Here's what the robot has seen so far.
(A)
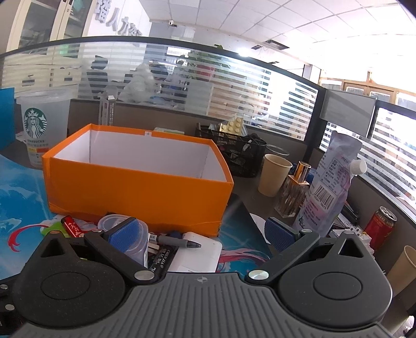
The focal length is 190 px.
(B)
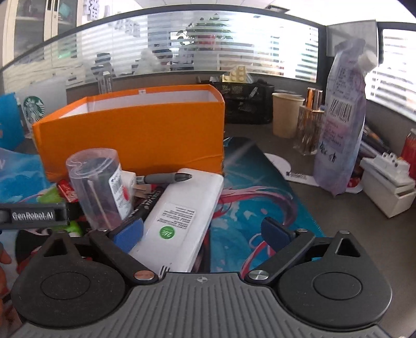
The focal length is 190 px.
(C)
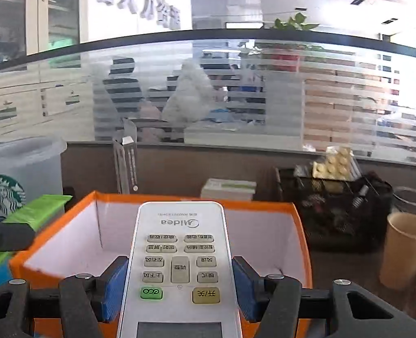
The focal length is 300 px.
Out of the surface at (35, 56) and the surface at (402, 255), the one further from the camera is the surface at (35, 56).
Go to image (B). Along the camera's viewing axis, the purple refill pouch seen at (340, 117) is 19 centimeters out.
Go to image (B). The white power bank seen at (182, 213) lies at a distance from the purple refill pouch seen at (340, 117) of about 22 centimeters.
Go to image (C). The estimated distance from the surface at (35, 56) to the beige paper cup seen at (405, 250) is 81 centimeters.
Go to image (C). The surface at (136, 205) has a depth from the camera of 42 centimeters.
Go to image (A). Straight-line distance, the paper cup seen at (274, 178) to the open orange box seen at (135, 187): 34 centimeters.
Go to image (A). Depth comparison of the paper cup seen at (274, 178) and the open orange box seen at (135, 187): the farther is the paper cup.
